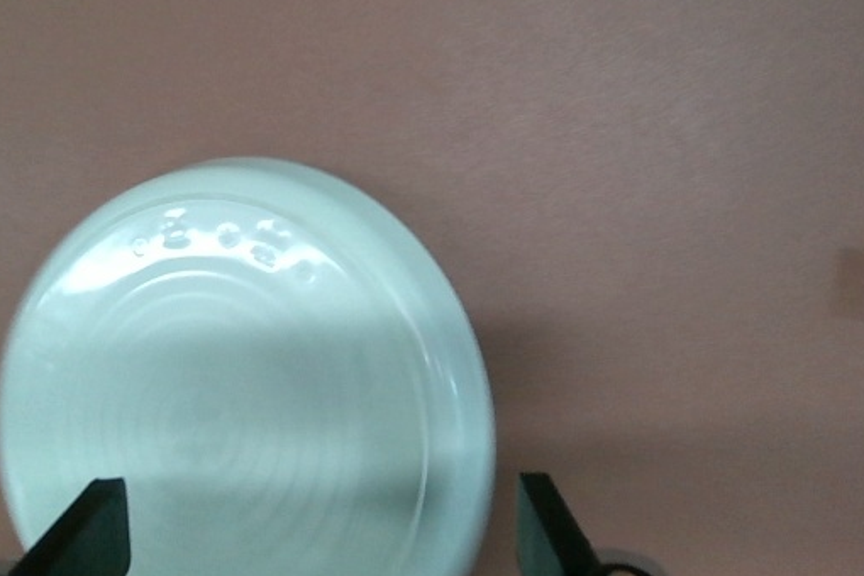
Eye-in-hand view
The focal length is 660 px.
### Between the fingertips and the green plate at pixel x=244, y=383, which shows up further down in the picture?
the fingertips

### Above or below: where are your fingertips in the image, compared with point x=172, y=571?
above

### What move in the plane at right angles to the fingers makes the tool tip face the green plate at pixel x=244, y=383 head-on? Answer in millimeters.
30 mm to the left and 9 mm up

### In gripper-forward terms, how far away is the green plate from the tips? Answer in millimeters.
about 56 mm

